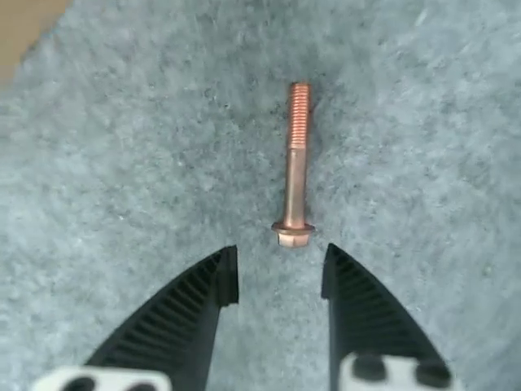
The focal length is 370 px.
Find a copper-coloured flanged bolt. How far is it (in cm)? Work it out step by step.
Position in the image: (295, 160)
Edges: (293, 83), (293, 246)
Size in the image = 246 - 83 = 163 px
Actual size ≈ 7.5 cm
Depth = focal length * actual size / size in the image = 370 * 7.5 / 163 = 17.0 cm
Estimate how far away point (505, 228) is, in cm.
19.0
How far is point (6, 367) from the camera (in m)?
0.191
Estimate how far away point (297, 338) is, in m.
0.196
